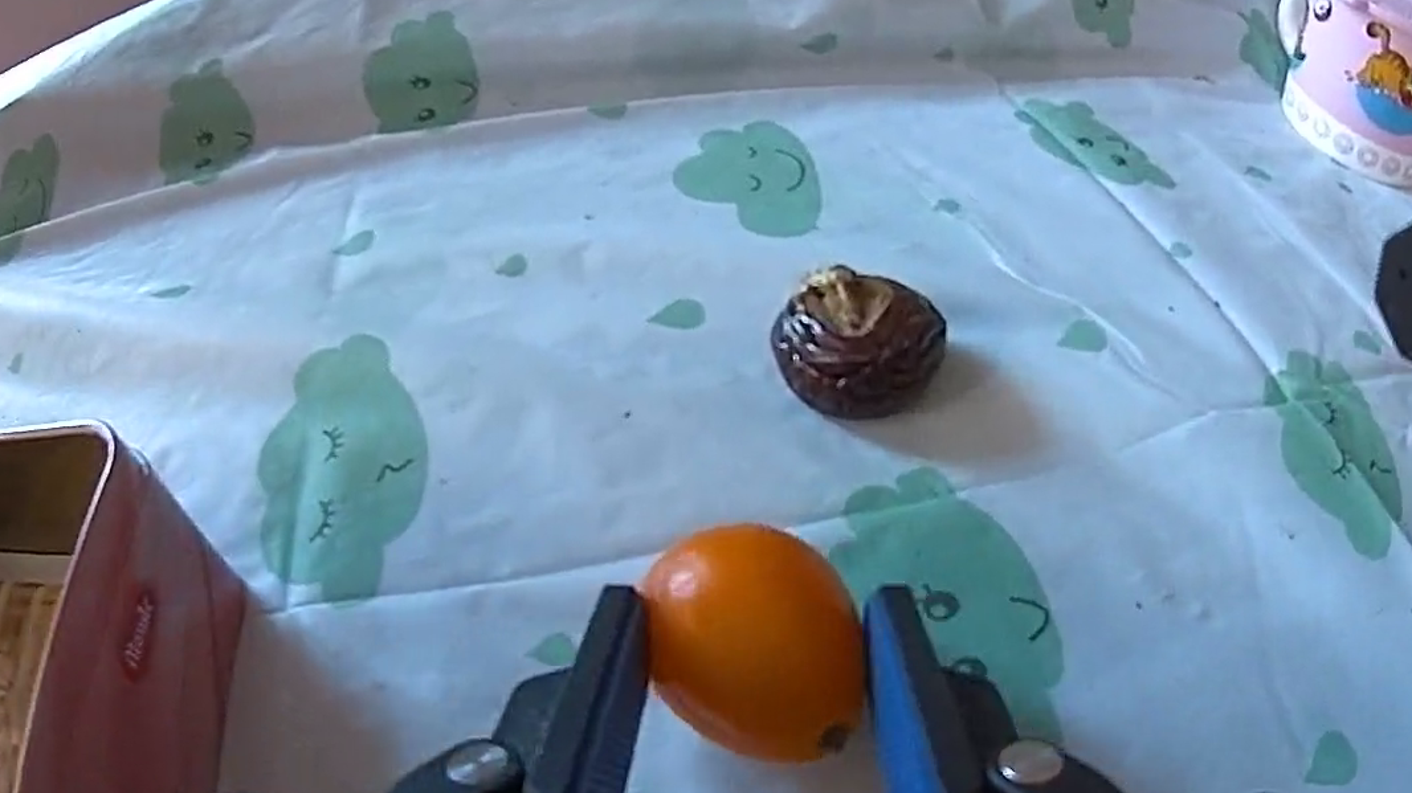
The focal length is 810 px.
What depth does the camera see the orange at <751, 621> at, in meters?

about 0.111 meters

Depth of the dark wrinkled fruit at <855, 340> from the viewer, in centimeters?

about 16.7 centimeters

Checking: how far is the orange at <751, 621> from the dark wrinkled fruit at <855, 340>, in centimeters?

about 7.4 centimeters

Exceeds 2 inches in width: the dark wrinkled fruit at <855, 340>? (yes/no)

no

